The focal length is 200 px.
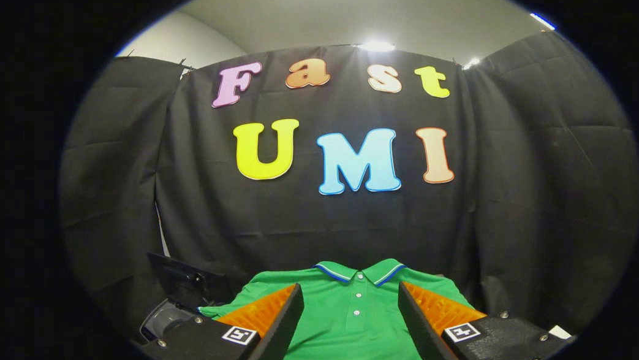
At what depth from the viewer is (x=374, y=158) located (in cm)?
83.4

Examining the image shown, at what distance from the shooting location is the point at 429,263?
2.423ft

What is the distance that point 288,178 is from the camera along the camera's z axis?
90.3 centimetres

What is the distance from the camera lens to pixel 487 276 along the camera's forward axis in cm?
52.8

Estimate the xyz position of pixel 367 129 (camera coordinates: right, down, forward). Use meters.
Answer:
(0.205, -0.262, 0.857)

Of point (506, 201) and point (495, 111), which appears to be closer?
point (506, 201)

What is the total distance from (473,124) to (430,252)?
0.751 meters

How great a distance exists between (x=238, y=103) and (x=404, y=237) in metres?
1.111

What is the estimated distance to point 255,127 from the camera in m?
0.932

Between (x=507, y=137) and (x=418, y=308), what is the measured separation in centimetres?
90.4

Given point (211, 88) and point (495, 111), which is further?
point (211, 88)

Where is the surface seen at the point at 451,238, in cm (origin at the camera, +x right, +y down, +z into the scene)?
(58.6, 29.4, 72.3)

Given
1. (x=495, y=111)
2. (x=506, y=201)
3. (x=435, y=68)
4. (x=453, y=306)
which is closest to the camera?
(x=453, y=306)

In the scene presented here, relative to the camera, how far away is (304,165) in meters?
0.903

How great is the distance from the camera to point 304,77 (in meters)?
0.939

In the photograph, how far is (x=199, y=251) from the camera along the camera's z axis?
0.825m

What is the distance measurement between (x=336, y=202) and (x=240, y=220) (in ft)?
1.506
